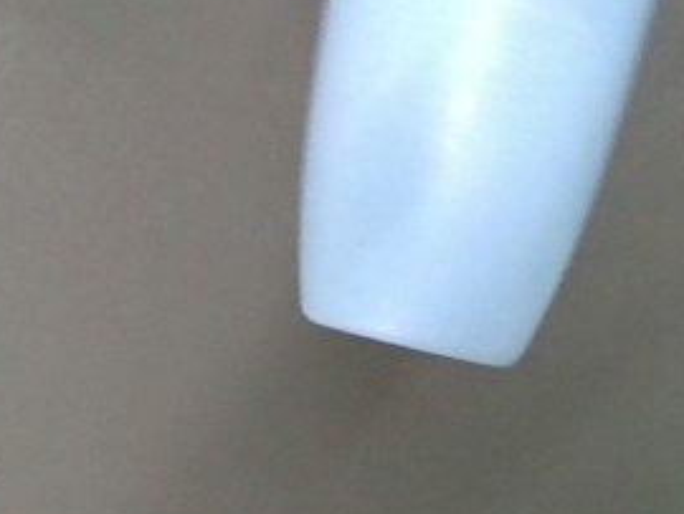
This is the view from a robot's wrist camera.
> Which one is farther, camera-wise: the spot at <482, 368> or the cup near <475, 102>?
The spot at <482, 368>.
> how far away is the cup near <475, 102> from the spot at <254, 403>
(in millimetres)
427 millimetres.
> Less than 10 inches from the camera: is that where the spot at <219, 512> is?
No.
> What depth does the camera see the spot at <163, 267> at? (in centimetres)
57.8 centimetres.
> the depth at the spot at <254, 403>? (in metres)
0.616 metres.
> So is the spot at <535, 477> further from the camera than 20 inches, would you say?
Yes.
